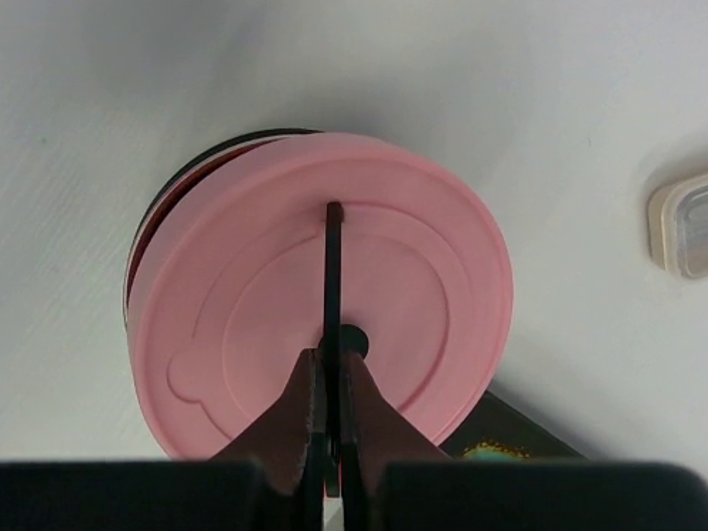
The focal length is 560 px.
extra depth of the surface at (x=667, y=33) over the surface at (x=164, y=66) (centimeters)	4.3
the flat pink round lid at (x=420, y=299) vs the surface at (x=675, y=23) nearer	flat pink round lid at (x=420, y=299)
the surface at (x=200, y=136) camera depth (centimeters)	23.5
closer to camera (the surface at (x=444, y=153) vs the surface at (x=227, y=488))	surface at (x=227, y=488)
